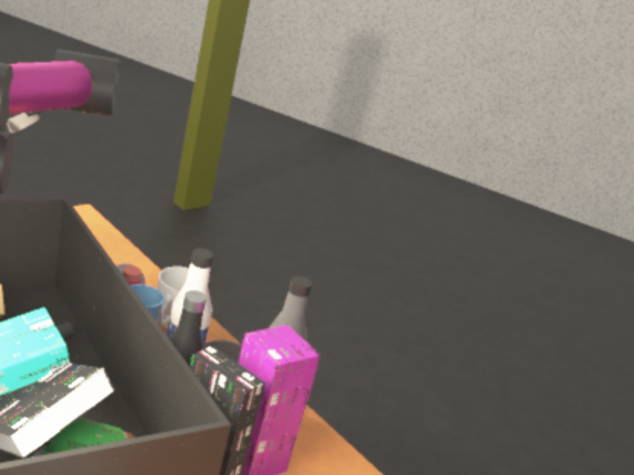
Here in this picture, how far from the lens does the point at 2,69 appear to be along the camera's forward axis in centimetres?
142.9

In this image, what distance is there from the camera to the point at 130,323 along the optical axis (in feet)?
4.310

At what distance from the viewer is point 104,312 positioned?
1.395 meters

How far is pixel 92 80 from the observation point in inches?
67.13

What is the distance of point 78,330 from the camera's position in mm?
1479

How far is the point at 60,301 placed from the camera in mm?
1540

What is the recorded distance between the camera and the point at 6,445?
1.041 meters

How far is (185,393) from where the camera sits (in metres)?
1.181

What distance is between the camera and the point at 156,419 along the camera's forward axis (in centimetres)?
126.4
